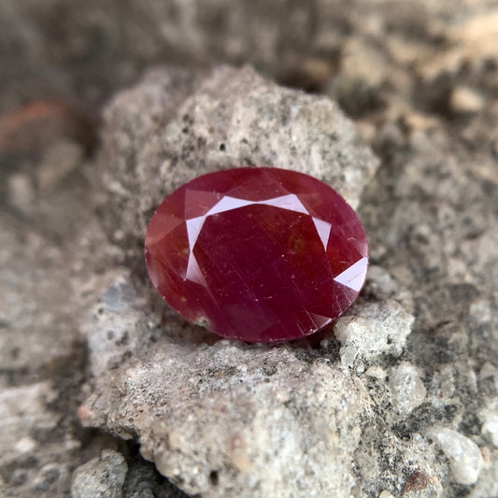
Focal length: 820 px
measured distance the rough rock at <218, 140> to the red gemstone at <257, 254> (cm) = 1
